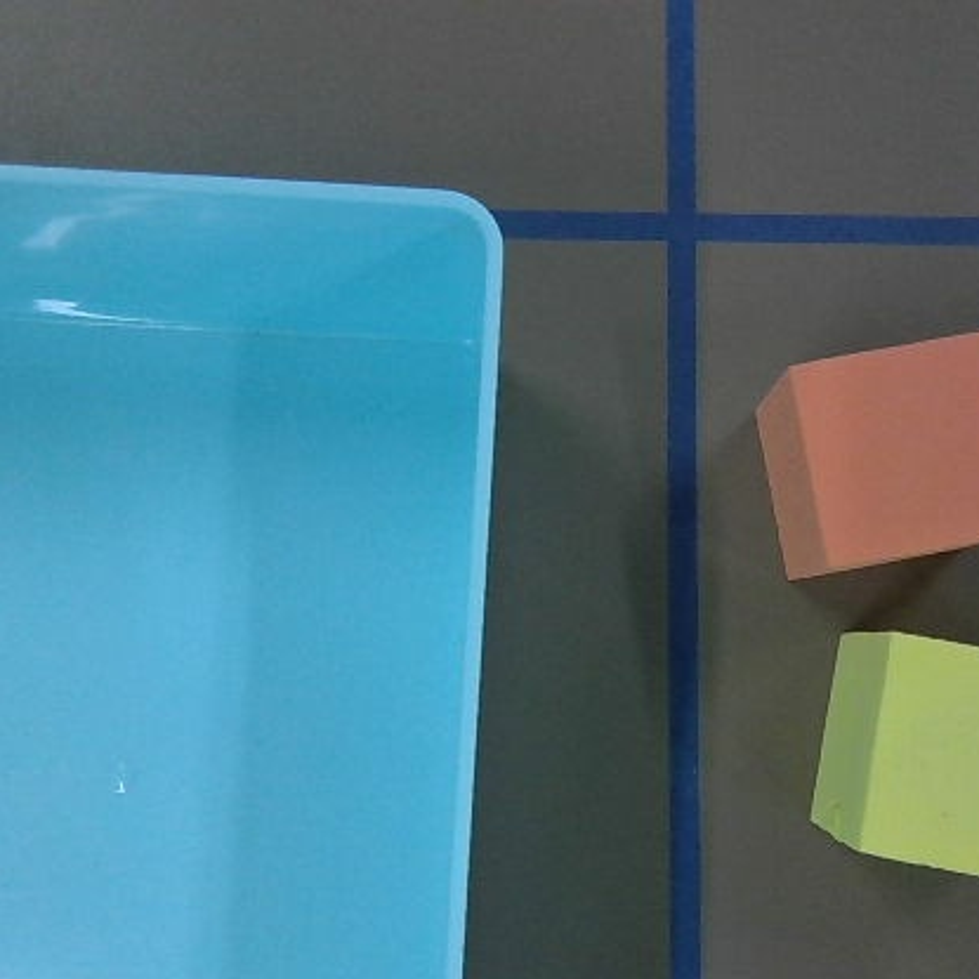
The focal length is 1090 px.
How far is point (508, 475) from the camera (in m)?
0.371
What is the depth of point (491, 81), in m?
0.379
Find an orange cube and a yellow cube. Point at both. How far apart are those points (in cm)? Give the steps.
Orange cube: at (895, 451), depth ≈ 31.9 cm
Yellow cube: at (954, 753), depth ≈ 31.4 cm
Gap in the image plane ≈ 8.9 cm
Depth gap = 31.9 - 31.4 = 0.5 cm
Total distance = √(gap in the image plane² + depth gap²) = √(8.9² + 0.5²) = 8.9 cm
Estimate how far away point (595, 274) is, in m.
0.376
